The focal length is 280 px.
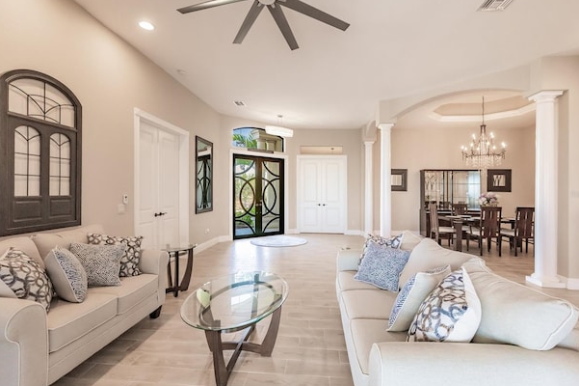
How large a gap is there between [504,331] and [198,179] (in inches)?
215

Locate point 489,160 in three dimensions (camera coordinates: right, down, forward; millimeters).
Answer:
(4650, -748, 6337)

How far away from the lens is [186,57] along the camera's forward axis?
12.9 feet

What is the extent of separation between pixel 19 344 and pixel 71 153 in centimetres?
193

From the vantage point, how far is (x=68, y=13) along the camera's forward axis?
280cm

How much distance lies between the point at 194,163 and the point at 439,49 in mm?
4500

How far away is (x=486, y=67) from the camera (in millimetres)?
3989

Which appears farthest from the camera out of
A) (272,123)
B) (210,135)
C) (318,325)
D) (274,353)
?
(272,123)

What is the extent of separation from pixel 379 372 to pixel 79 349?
6.29 ft

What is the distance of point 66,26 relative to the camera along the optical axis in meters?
2.79

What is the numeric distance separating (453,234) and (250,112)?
5.53 metres

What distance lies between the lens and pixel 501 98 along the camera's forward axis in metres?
6.75

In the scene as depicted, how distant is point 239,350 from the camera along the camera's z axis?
215cm

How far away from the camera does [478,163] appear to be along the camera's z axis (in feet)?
21.2

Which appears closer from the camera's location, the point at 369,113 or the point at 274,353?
the point at 274,353

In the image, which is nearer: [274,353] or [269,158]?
[274,353]

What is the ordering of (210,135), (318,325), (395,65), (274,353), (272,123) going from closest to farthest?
1. (274,353)
2. (318,325)
3. (395,65)
4. (210,135)
5. (272,123)

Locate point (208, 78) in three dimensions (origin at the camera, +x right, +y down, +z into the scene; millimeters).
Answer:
(-1345, -1903, 4689)

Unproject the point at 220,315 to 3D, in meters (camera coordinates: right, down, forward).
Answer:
(-0.49, 0.86, 1.98)

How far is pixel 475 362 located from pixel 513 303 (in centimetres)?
32

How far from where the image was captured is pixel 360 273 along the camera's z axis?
249 cm

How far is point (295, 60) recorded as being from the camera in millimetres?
3926

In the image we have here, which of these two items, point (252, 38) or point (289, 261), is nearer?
point (252, 38)
